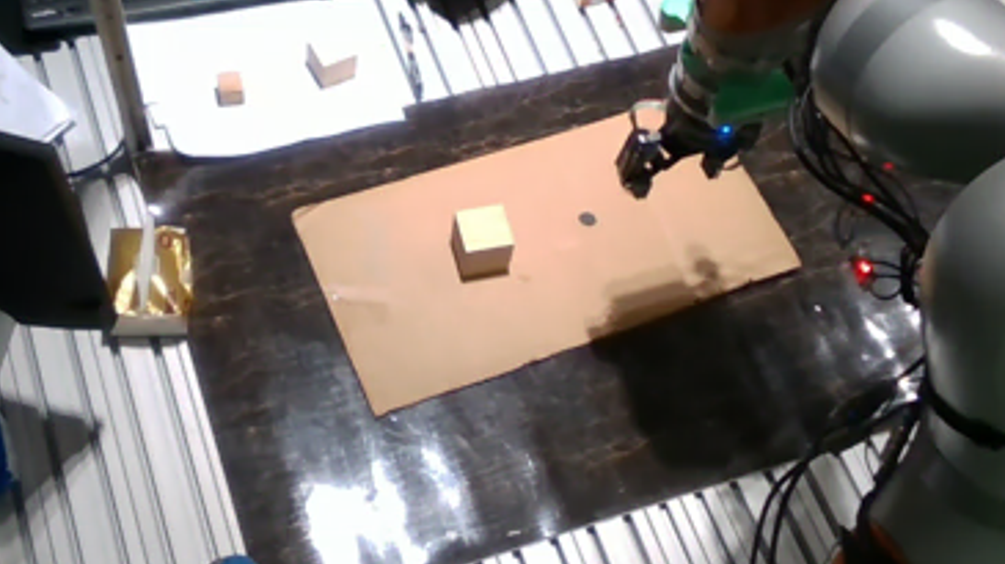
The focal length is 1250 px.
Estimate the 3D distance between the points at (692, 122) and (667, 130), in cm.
4.4
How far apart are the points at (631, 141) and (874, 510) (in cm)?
46.4
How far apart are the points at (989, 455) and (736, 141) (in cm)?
56.1
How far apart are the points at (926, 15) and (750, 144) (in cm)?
46.7
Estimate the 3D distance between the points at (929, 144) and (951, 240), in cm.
12.7
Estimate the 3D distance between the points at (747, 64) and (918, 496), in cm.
40.7
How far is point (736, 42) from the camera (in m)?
1.07
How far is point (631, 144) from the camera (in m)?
1.25
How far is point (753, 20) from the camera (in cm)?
103.0
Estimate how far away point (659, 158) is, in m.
1.27
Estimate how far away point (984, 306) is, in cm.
72.2
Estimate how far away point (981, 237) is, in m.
0.72
